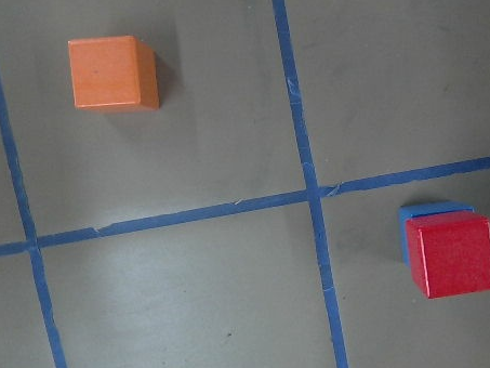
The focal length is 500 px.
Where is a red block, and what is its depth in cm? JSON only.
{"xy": [450, 245], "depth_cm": 33.4}
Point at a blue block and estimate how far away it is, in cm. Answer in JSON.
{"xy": [428, 209], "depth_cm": 39.3}
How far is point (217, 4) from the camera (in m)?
0.41
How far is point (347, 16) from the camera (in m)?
0.41
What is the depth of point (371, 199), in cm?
42.9
